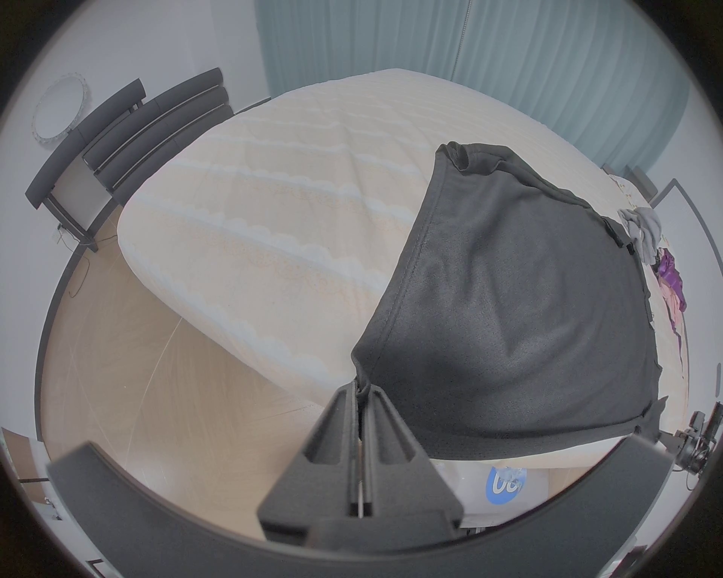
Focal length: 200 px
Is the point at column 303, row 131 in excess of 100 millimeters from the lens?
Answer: yes
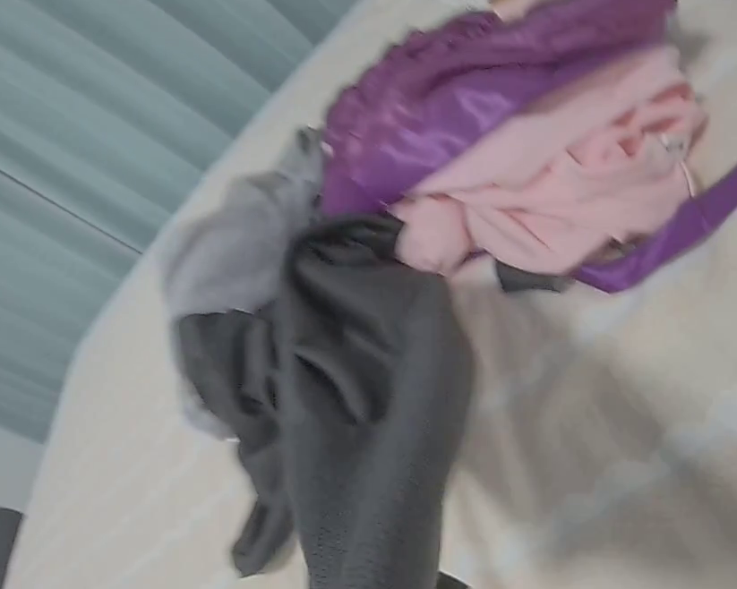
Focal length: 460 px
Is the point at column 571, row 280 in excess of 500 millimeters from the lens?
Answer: no
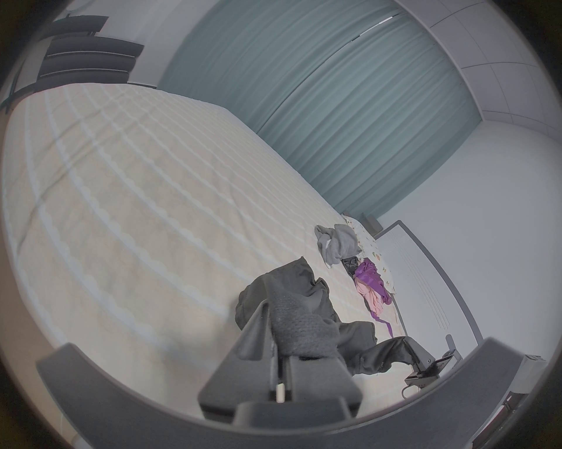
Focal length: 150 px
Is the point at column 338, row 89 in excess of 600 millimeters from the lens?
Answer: yes
